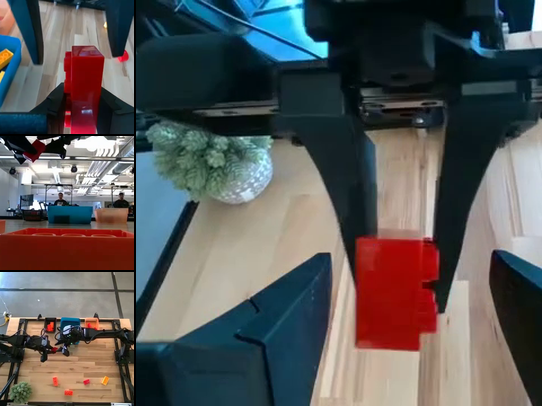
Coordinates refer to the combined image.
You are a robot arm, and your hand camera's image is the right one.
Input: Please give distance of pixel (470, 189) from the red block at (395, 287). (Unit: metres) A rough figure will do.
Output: 0.04 metres.
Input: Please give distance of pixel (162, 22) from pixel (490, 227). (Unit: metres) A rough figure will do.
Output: 0.43 metres.
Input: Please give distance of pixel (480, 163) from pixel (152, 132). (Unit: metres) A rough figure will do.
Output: 0.39 metres.
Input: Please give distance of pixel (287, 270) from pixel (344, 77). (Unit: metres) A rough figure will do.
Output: 0.32 metres.
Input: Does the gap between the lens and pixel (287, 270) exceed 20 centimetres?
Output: Yes.
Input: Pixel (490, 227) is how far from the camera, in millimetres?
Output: 365 millimetres.
